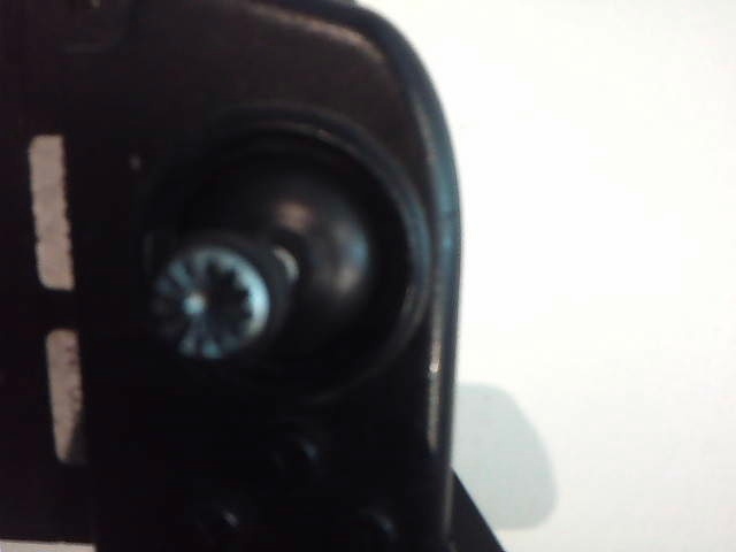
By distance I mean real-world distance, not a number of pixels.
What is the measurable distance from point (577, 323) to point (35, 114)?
98 mm

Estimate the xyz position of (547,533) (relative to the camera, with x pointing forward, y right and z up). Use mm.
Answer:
(123, 41, -61)

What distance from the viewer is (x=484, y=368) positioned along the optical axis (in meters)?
0.11

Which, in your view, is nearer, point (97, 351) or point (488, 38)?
point (97, 351)

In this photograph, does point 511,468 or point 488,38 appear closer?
point 488,38

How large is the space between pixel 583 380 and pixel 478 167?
0.05 metres

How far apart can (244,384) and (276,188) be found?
23mm

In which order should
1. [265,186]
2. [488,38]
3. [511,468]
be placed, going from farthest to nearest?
[511,468] → [488,38] → [265,186]

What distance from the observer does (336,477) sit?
0.209ft

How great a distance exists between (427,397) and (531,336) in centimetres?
5.4

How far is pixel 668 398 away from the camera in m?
0.11

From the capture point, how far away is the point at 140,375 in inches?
2.45

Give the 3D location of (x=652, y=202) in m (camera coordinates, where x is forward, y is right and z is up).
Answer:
(0.100, 0.053, 0.014)

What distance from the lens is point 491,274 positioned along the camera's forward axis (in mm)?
105

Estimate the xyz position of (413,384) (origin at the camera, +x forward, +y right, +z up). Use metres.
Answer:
(0.062, 0.005, -0.013)

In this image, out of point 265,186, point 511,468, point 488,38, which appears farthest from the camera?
point 511,468

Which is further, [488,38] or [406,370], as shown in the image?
[488,38]

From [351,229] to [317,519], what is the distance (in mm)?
36

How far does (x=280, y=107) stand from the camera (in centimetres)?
5.8

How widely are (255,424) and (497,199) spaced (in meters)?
0.06

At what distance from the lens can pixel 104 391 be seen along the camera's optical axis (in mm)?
64

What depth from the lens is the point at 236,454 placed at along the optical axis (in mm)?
63

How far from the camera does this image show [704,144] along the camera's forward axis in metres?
0.10
